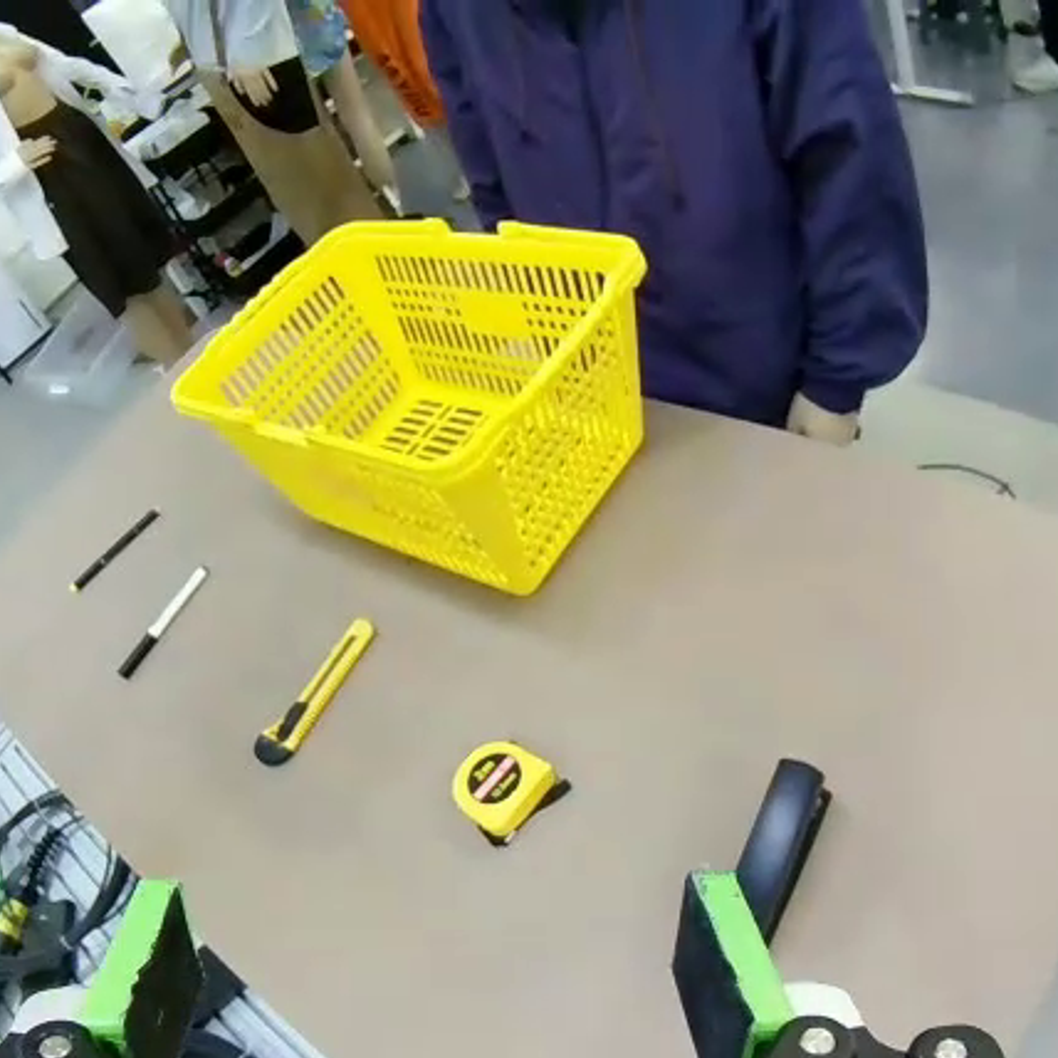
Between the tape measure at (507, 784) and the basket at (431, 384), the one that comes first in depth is the tape measure.
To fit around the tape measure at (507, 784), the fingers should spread 60 mm.
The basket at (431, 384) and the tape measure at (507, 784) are 466 mm apart.
